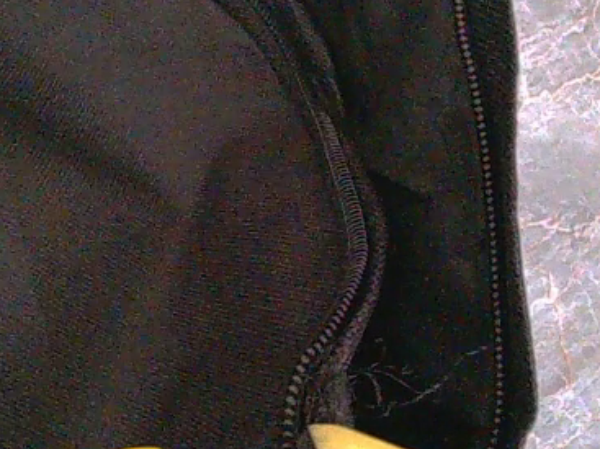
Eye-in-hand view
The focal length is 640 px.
Q1. Can you tell how far pixel (262, 273) is from the camera?
A1. Around 17.9 cm

Q2. Can you tell how far pixel (541, 56) is from the camera?
A2. Around 24.0 cm

Q3. Can you tell how far pixel (71, 77) is from the camera?
A3. Around 18.6 cm

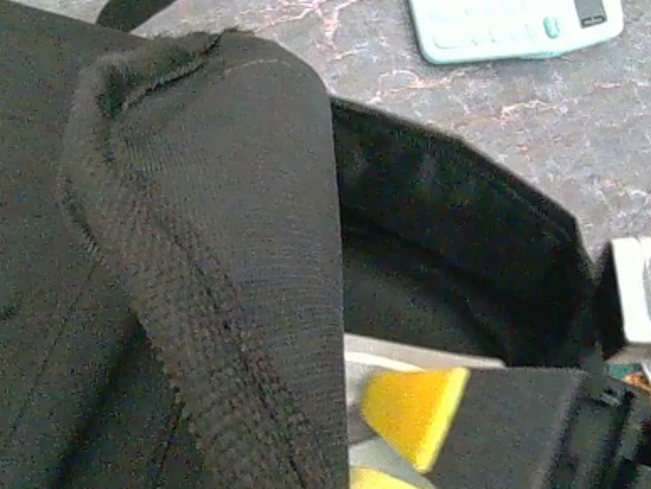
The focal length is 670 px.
Q4. Can you tell how far pixel (547, 134) is from the camera?
A4. Around 48.3 cm

Q5. Can you tell how far pixel (572, 34) is from the camera?
A5. Around 47.4 cm

Q6. Can you tell how far pixel (633, 172) is from the camera?
A6. Around 49.4 cm

